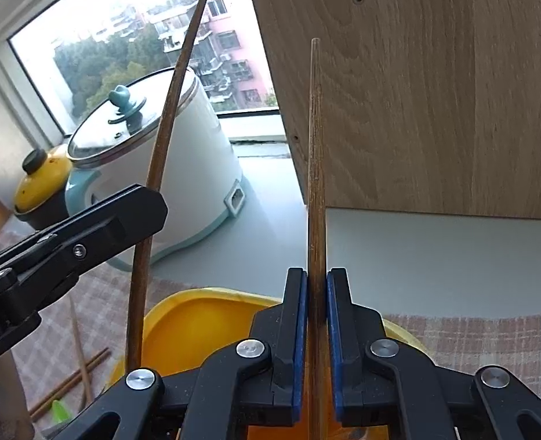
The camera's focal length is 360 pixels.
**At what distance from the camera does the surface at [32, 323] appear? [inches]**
~3.2in

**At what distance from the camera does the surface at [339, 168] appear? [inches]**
~13.2in

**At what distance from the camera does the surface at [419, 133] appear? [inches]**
~10.7in

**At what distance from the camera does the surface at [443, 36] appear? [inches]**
~8.3in

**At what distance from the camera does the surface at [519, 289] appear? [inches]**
~9.5in

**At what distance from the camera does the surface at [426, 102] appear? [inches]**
~9.9in

